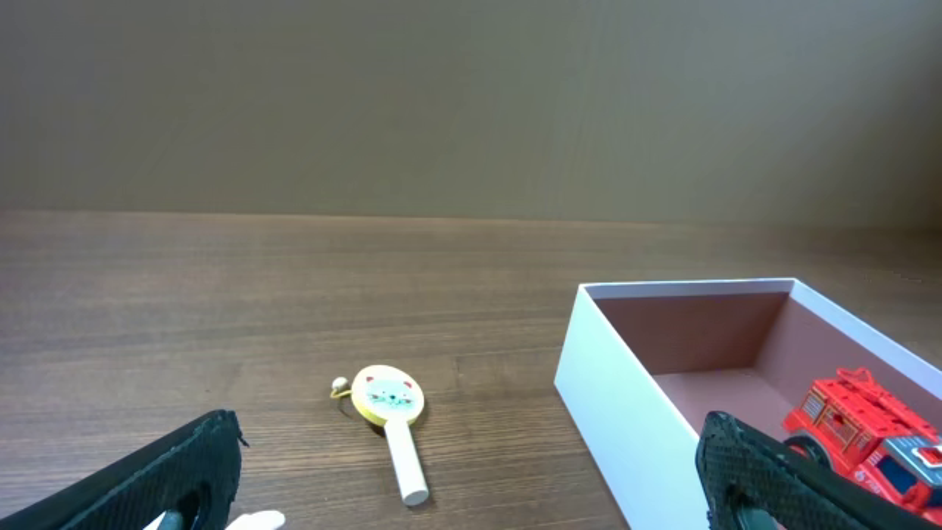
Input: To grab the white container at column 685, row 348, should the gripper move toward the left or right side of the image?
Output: Right
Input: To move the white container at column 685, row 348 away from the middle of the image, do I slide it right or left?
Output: Right
